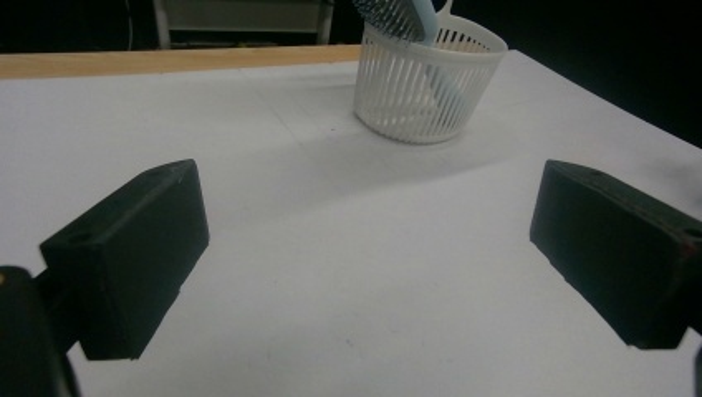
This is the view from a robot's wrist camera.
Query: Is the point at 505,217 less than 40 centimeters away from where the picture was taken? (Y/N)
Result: Y
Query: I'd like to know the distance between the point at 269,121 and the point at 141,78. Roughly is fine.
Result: About 13 centimeters
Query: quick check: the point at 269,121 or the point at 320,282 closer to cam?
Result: The point at 320,282
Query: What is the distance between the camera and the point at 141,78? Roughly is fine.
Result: About 34 centimeters
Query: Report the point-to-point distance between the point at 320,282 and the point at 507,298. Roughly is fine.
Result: About 12 centimeters
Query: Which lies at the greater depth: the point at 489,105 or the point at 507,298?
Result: The point at 489,105
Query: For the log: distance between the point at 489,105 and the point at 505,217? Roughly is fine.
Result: About 22 centimeters
